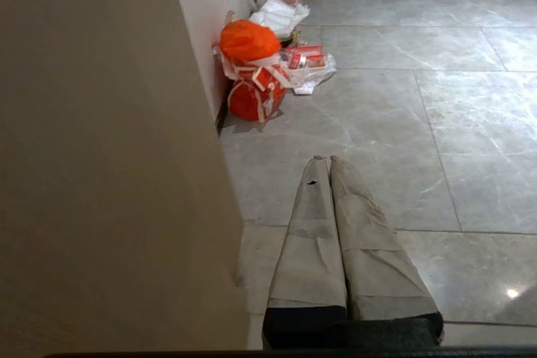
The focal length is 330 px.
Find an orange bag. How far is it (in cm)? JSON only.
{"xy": [249, 44], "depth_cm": 99.5}
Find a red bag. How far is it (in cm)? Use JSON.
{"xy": [258, 91], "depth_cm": 110.8}
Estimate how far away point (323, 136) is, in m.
1.14
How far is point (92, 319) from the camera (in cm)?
22.3
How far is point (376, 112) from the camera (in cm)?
121.7
